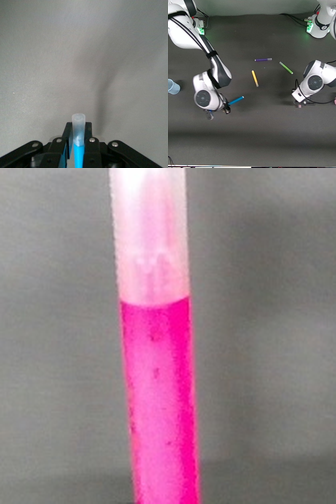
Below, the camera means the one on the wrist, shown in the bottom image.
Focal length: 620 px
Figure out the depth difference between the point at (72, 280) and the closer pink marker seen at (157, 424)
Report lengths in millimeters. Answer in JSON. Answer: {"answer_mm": 48}
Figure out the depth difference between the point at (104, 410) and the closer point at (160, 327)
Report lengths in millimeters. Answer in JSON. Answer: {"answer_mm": 64}
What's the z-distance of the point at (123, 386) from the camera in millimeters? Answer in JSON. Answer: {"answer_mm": 186}
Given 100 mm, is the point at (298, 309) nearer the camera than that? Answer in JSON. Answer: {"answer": false}
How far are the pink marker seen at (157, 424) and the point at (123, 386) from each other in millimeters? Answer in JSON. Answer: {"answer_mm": 57}
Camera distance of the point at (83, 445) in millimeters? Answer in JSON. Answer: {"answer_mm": 193}
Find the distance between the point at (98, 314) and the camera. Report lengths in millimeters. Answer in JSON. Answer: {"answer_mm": 180}
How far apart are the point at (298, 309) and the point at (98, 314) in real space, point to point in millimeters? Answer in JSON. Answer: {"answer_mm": 57}
